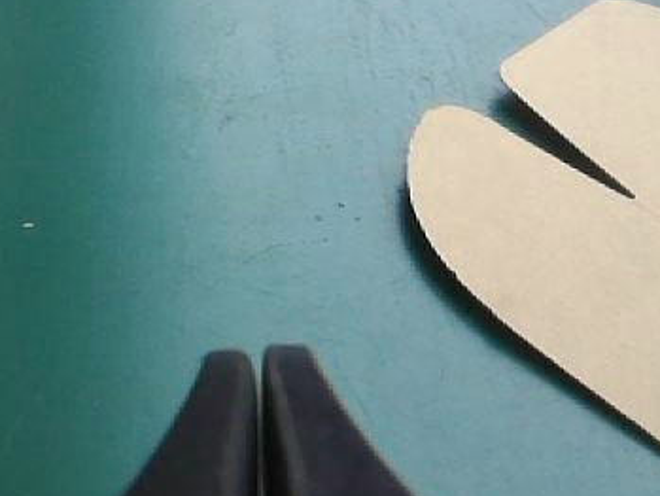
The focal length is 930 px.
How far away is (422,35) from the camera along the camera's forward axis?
523 mm

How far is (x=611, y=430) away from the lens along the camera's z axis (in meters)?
0.342

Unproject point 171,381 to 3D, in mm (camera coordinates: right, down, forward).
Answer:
(-56, 47, 333)

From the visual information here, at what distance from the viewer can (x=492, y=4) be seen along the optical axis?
21.82 inches

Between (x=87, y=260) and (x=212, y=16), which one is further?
(x=212, y=16)

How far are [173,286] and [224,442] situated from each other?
0.910ft

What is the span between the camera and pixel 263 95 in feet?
1.526

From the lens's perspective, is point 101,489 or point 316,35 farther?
point 316,35

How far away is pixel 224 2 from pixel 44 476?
314mm

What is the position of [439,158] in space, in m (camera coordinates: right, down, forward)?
(0.051, -0.042, 0.443)

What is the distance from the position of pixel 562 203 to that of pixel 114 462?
0.754 feet

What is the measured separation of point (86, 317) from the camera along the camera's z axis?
1.146 ft

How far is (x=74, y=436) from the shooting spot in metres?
0.313

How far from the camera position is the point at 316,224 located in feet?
1.314

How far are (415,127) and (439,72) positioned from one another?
0.173 feet

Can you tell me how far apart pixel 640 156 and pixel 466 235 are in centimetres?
11.1

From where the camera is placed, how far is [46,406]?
0.320m

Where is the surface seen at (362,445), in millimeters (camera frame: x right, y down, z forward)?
(3, 19, 92)

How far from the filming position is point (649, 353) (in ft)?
1.214

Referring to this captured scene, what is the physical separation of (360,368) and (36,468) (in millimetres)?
118

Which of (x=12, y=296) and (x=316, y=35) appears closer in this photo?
(x=12, y=296)
